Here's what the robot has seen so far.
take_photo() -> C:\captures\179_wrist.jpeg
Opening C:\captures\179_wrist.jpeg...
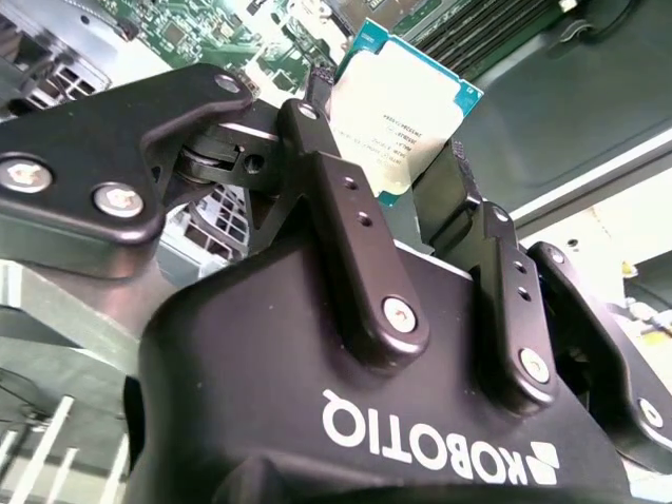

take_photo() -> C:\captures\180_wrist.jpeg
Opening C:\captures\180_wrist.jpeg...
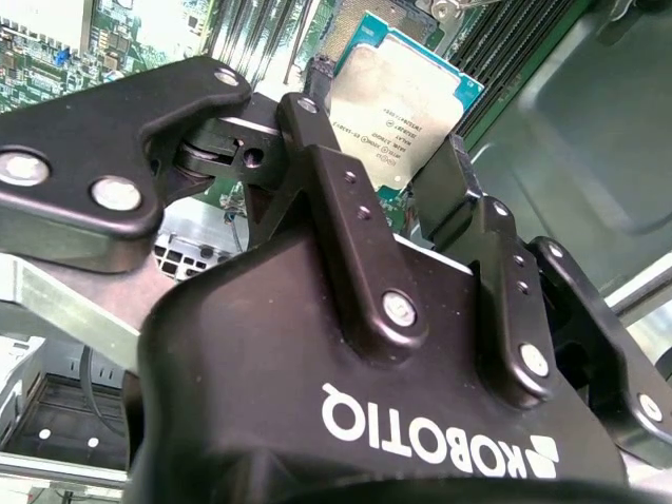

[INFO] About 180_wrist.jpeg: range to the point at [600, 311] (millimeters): 98
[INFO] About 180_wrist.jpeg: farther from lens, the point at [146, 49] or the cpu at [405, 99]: point at [146, 49]
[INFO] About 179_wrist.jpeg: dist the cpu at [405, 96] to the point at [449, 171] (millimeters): 26
